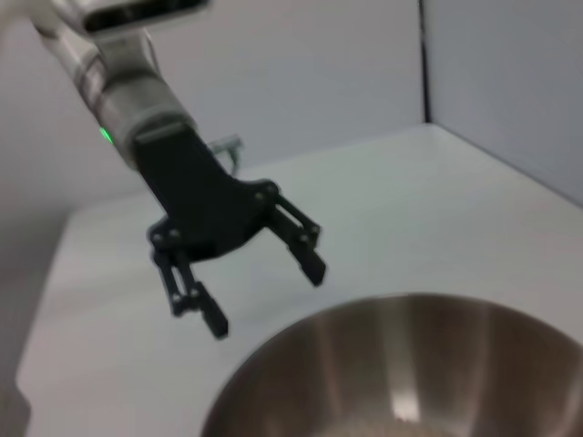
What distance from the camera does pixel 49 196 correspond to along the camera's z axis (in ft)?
2.787

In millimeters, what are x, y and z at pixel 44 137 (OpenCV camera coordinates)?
(-370, -121, 812)

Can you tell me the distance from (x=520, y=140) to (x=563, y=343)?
17.48 inches

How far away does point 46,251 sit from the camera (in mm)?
885

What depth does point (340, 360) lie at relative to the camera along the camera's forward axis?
1.261 ft

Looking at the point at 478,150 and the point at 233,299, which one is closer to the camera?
the point at 233,299

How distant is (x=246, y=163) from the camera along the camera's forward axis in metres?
0.897

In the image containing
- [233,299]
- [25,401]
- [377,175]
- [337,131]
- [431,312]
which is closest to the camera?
[431,312]

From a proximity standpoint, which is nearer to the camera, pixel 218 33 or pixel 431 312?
pixel 431 312

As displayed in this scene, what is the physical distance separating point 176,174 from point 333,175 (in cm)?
49.8

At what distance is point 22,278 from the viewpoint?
0.894 meters

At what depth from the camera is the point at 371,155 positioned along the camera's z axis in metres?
0.852

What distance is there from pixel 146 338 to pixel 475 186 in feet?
1.421

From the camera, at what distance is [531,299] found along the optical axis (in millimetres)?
488

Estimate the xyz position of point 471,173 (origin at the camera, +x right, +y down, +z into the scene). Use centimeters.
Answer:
(23.0, -6.2, 73.4)

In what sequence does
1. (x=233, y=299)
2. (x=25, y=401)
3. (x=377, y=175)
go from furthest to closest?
(x=377, y=175)
(x=233, y=299)
(x=25, y=401)

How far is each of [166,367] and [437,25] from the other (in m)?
0.643

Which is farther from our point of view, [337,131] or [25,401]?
[337,131]

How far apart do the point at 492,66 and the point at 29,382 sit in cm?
64.9

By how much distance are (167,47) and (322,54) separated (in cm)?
23.2

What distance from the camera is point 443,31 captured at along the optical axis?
832 millimetres

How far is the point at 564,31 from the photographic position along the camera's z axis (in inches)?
22.88

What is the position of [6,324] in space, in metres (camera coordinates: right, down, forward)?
(-0.472, 0.170, 0.905)
